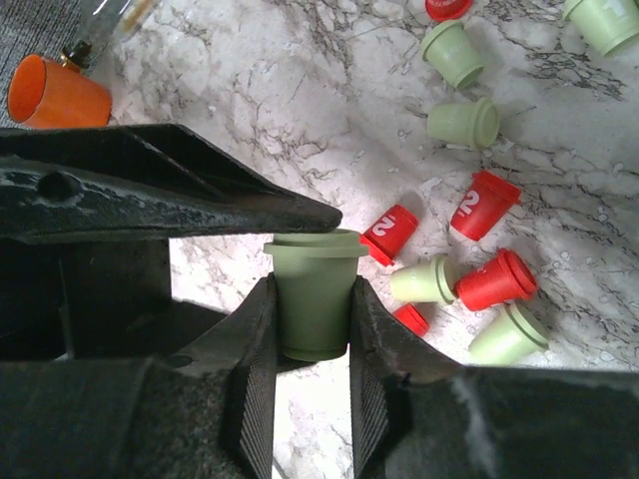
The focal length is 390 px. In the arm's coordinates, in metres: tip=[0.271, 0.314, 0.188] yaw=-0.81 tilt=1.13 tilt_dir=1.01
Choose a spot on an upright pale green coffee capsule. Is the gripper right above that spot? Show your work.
Upright pale green coffee capsule: pixel (312, 319)
Spot straight below the gripper: (413, 302)
Error right in the picture ≈ 0.011 m, after correcting for the viewing angle (in raw pixels, the point is left of the landing spot)
Error up in the picture ≈ -0.012 m
Picture right, in the arm's axes = (cos(yaw), sin(yaw)) = (cos(-0.81), sin(-0.81)) = (0.689, -0.724)
Picture up, in the arm's axes = (-sin(yaw), cos(yaw)) = (0.724, 0.689)
Move = error right · picture right + error up · picture up = 0.011 · (0.689, -0.724) + (-0.012) · (0.724, 0.689) = (-0.001, -0.016) m
Goal = tip + move = (0.271, 0.314) + (-0.001, -0.016) = (0.270, 0.298) m
Length of the move = √((-0.001)² + (-0.016)²) = 0.016 m
Lined up (within 0.02 m)? 0.016 < 0.02, so yes
